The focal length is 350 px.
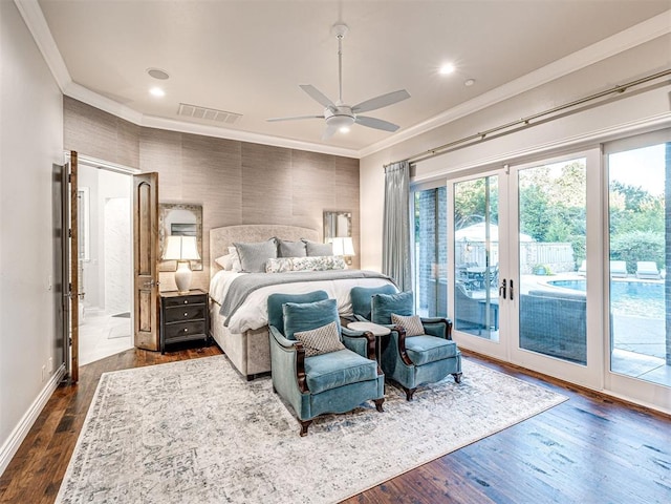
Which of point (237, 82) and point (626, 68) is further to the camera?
point (237, 82)

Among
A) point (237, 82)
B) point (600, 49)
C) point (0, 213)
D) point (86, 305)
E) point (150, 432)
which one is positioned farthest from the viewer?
point (86, 305)

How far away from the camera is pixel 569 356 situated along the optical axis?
3537 mm

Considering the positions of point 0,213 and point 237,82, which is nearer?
point 0,213

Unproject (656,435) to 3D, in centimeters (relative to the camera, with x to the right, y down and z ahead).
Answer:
(229, 130, 252)

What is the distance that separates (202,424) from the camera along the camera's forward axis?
2723mm

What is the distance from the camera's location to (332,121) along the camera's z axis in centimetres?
297

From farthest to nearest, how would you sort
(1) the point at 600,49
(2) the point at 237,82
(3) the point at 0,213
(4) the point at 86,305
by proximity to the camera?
1. (4) the point at 86,305
2. (2) the point at 237,82
3. (1) the point at 600,49
4. (3) the point at 0,213

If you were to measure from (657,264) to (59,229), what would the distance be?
545 centimetres

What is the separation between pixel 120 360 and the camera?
426cm

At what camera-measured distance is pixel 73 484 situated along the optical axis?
2.03m

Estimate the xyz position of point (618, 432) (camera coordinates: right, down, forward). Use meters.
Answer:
(2.05, 1.31, 2.56)

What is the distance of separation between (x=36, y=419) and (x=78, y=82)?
3.32 m

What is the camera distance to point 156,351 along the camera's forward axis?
458 cm

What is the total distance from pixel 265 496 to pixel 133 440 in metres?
1.19

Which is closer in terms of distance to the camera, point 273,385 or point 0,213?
point 0,213

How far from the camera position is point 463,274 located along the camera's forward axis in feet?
15.4

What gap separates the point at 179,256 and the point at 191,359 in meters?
1.39

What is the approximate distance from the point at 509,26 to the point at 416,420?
10.6 feet

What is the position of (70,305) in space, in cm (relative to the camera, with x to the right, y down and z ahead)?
(-265, 53, 353)

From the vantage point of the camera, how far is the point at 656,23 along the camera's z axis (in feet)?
9.02

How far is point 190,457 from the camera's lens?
2.30 meters

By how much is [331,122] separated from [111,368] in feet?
11.9
